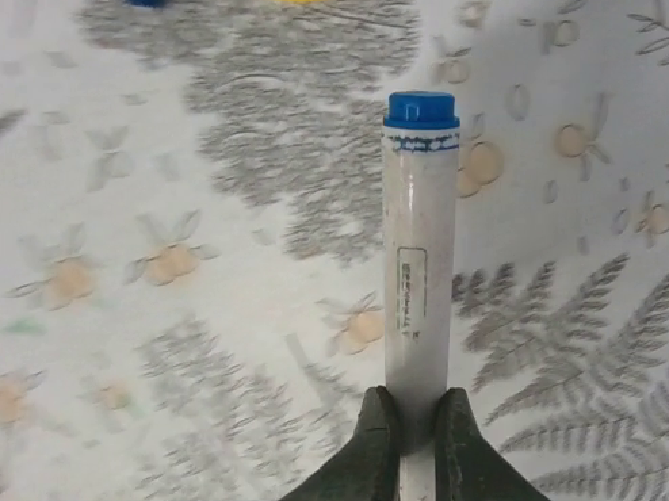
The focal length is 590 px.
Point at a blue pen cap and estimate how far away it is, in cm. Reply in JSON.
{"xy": [419, 107], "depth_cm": 10.9}
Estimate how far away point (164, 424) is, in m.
0.203
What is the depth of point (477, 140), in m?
0.159
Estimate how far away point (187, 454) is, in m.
0.207
